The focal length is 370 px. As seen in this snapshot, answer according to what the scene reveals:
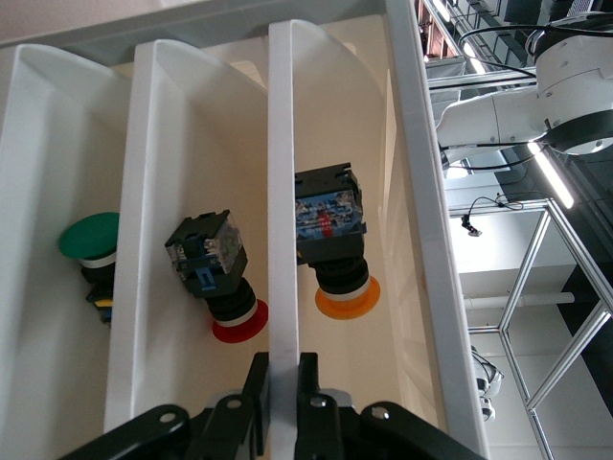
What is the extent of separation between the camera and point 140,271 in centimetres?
16.4

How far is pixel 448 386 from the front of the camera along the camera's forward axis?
0.417 feet

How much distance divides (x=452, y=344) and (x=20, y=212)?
0.683ft

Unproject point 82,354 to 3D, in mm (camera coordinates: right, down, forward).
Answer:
(-132, 70, 215)

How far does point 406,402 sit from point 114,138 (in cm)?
27.3

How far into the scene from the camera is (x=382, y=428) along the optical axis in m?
0.102

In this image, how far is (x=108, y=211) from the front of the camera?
0.239m

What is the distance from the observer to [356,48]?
20.0cm

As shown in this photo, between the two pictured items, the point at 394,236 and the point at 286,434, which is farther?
the point at 394,236

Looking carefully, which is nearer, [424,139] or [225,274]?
[424,139]

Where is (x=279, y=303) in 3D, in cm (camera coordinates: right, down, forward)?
(-1.2, 2.8, 15.0)

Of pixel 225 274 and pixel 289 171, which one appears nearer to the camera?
pixel 289 171

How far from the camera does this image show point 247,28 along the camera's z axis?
0.194 meters

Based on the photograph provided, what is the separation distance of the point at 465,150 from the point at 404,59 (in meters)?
0.580

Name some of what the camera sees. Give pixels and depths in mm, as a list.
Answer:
- green-capped push-button (92,251): 203 mm
- drawer (283,249): 154 mm
- red-capped push-button (215,273): 204 mm
- button (332,239): 180 mm

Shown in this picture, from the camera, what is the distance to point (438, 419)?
130mm

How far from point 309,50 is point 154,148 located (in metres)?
0.096

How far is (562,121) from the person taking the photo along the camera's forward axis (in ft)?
1.672
